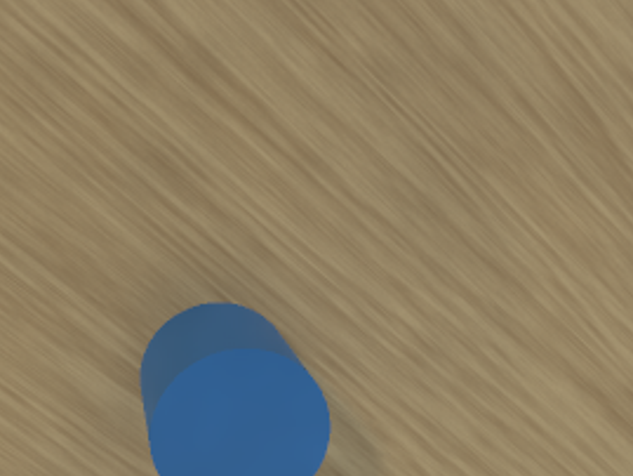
quick q: the cylinder at (231, 411) under 10 cm from the cam?
=> no
Taking depth into account, what's the distance between the cylinder at (231, 411) and the spot at pixel (158, 444)?
=> 1.5 cm
Which one's further back, the spot at pixel (598, 93) or the spot at pixel (158, 444)?
=> the spot at pixel (598, 93)
What's the depth to the spot at pixel (264, 31)?
=> 16.9 cm
